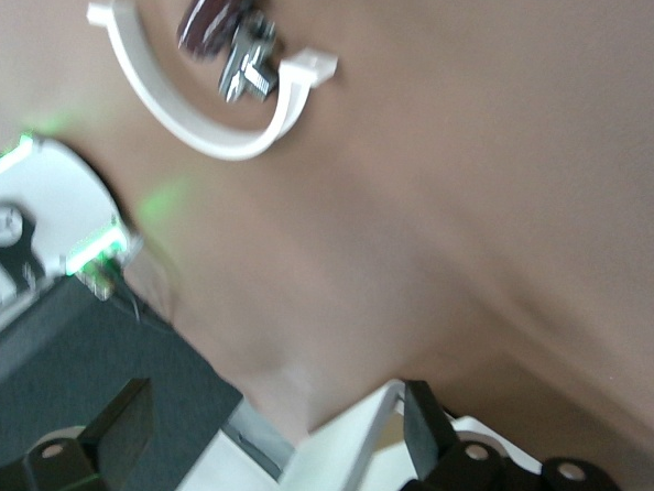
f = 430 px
Must the jaws be moved left so they line up with the dark clip seen at (220, 12)?
[A] No [B] Yes
B
Estimate how much forward motion is left before the fingertips come level with the dark clip seen at (220, 12).
[A] 19.8 cm [B] 9.8 cm
B
How much up-down offset separates the dark clip seen at (220, 12) from the TCP's approach line in the tool frame?
[A] down by 18.7 cm [B] up by 18.7 cm
B
